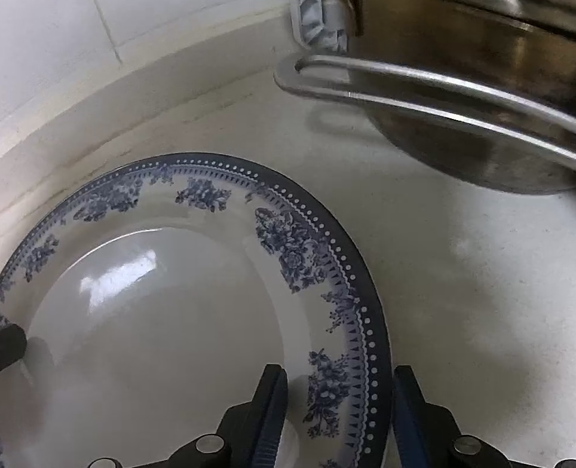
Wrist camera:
Find out if pixel (x=401, y=146) is farther than 10 cm from the camera
Return a boolean.
true
Measure pixel (x=226, y=137) to pixel (x=371, y=427), straight line. [centimetres] No need to be exact. Use a full sentence.
In the real scene, pixel (x=226, y=137) and pixel (x=371, y=427) are separated by 18 cm, point to point.
Judging by depth only, is pixel (x=371, y=427) nearer to the viewer than pixel (x=464, y=69)? Return a boolean.
true
